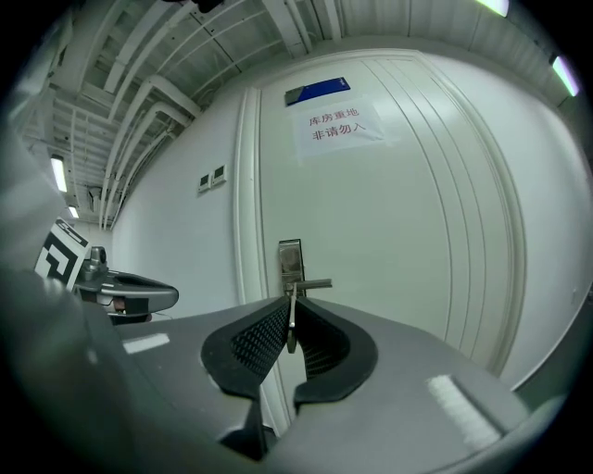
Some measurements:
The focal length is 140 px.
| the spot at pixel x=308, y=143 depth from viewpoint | 43.3 centimeters. |
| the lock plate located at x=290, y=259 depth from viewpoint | 40.8 centimeters. |
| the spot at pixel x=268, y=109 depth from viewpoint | 52.0 centimeters. |
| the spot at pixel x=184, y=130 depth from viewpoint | 86.1 centimeters. |
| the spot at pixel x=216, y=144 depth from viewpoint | 62.1 centimeters. |
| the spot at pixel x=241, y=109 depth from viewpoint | 56.1 centimeters. |
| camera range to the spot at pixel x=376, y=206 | 34.7 centimeters. |
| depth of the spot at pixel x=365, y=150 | 36.8 centimeters. |
